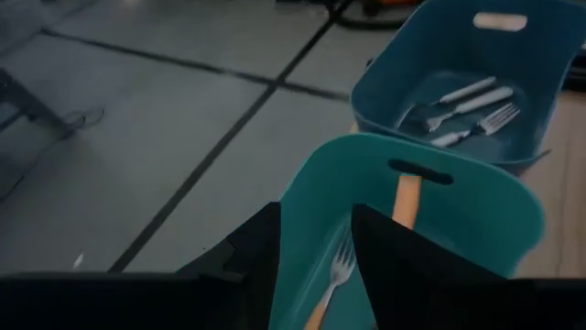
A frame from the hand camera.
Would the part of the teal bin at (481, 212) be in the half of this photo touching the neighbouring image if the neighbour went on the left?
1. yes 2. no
2
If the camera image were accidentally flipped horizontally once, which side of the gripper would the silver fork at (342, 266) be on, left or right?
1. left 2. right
1
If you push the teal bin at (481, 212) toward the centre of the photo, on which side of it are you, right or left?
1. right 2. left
1
